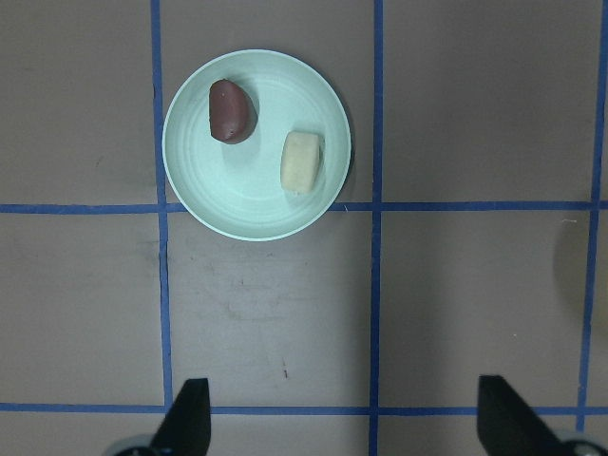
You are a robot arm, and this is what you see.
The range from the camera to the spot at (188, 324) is 509 mm.
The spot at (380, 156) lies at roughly 487 mm from the camera.
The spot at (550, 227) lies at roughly 492 mm from the camera.
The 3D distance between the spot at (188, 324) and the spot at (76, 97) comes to 284 mm.
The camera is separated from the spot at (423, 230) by 494 mm.
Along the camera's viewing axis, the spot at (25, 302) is 510 mm out.
